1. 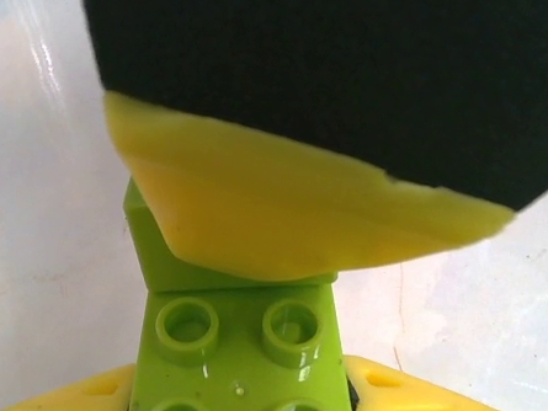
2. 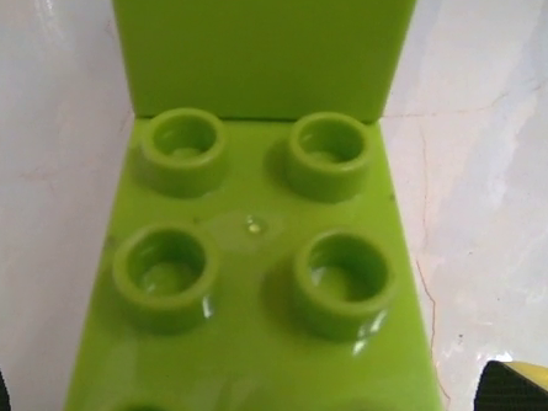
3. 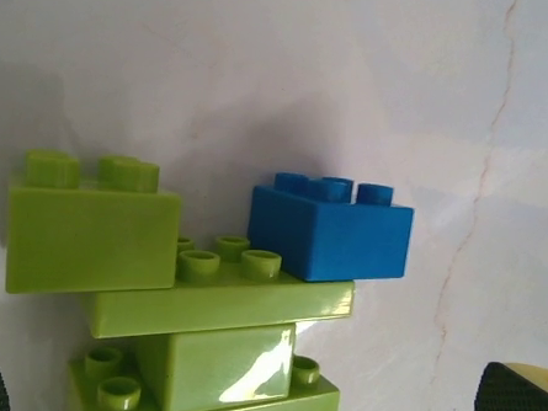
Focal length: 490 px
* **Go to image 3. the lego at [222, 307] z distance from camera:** 10.2 centimeters
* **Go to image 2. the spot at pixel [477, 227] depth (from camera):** 18.6 centimeters
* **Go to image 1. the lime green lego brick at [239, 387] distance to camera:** 6.9 centimeters
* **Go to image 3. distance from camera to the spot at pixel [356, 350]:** 16.6 centimeters
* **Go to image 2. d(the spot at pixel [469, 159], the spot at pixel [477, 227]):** 3.5 centimeters
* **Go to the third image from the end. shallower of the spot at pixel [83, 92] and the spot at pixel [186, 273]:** The spot at pixel [186, 273]
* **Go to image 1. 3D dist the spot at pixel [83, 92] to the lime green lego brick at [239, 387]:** 29.2 centimeters
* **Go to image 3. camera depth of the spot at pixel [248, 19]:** 12.5 centimeters
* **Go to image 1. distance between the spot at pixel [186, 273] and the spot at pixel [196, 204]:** 3.2 centimeters
